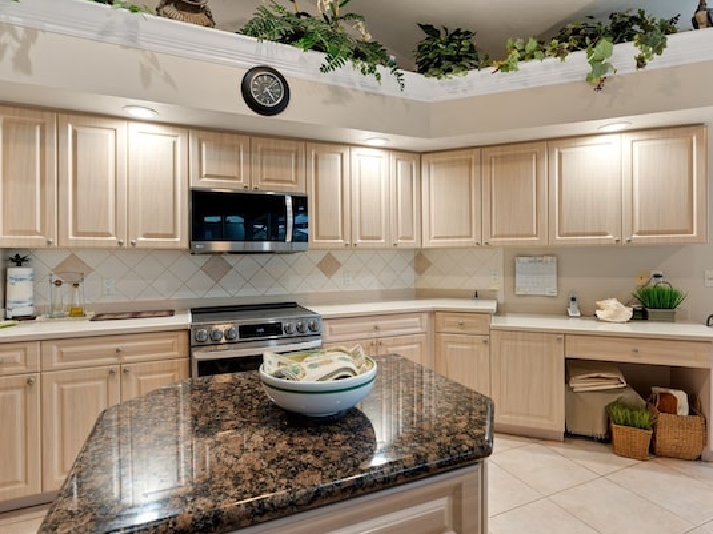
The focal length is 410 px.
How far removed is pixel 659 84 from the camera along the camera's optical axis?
8.84 ft

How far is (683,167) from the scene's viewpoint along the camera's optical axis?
288 cm

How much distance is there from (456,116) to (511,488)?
261cm

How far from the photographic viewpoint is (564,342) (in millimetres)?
2919

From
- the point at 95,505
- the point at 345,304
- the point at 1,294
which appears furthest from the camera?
the point at 345,304

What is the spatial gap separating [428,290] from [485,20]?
243cm

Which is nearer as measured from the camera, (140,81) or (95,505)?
(95,505)

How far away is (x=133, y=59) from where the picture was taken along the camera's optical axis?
2.35 m

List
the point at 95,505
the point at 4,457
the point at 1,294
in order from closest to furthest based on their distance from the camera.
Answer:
the point at 95,505, the point at 4,457, the point at 1,294

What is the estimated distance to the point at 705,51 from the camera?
2605 millimetres

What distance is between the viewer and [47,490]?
218 centimetres

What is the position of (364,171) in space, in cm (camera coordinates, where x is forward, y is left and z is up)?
(338, -7, 79)

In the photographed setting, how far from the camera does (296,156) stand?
10.2 ft

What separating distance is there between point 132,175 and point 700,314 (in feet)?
13.8

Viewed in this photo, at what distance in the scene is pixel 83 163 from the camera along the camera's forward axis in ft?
8.16

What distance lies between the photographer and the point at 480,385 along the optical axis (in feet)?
10.4

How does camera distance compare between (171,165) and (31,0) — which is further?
(171,165)

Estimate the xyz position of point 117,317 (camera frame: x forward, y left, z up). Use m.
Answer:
(2.60, 1.55, -0.33)

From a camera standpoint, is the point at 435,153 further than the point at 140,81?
Yes

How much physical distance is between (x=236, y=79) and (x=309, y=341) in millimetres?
1794

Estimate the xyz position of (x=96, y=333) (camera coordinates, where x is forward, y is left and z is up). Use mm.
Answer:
(2271, 1475, -379)

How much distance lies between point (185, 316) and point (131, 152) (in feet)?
3.70

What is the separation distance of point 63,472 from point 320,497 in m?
2.27
